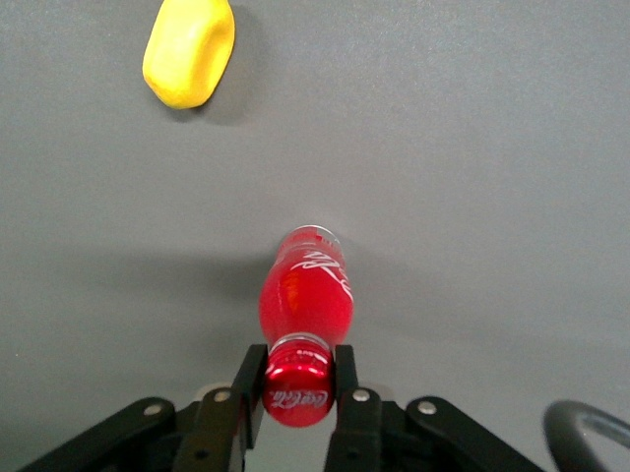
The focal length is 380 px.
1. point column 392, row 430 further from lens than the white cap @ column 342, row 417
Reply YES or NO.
not visible
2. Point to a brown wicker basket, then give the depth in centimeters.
brown wicker basket not visible
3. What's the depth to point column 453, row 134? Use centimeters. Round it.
29
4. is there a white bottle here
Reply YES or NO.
NO
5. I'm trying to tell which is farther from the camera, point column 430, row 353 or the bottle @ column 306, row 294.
point column 430, row 353
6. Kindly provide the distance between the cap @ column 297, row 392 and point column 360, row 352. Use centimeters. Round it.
21
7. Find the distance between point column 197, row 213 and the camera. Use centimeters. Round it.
30
